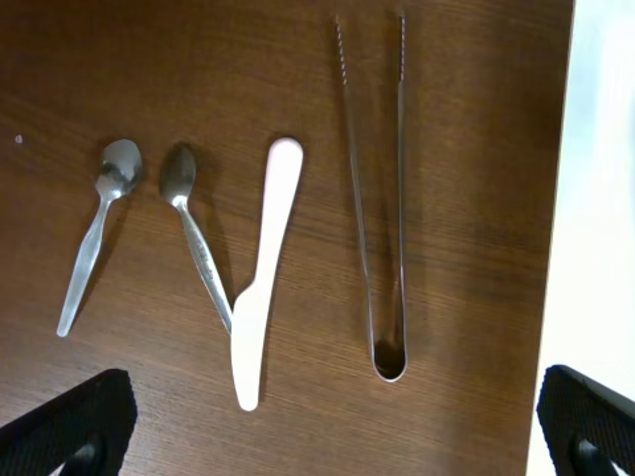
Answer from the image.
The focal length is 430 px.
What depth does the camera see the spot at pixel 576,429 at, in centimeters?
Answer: About 7.9 cm
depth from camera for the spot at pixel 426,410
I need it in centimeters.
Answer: About 26.5 cm
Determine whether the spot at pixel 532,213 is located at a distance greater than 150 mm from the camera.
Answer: Yep
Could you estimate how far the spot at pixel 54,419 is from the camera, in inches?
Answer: About 2.9 in
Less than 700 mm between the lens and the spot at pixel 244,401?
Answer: Yep
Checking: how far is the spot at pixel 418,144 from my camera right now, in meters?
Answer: About 0.271 m
